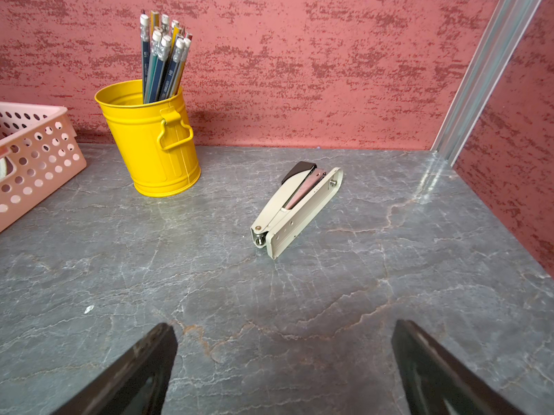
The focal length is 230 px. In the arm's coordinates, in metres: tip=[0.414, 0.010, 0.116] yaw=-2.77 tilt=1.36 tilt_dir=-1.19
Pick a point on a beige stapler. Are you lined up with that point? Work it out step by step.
Beige stapler: pixel (295, 208)
Where the gripper would land, going straight down: (282, 409)
Gap right in the picture ≈ 0.013 m
Gap up in the picture ≈ 0.154 m
Picture right, in the arm's axes = (cos(yaw), sin(yaw)) = (cos(-2.77), sin(-2.77)) = (-0.932, -0.363)
Picture up, in the arm's axes = (-sin(yaw), cos(yaw)) = (0.363, -0.932)
Move = gap right · picture right + gap up · picture up = 0.013 · (-0.932, -0.363) + 0.154 · (0.363, -0.932) = (0.044, -0.148) m
Goal = tip + move = (0.414, 0.010) + (0.044, -0.148) = (0.458, -0.138) m
Distance to move = √(0.044² + (-0.148)²) = 0.154 m
Lined up (within 0.02 m)? 0.154 ≥ 0.02, so no
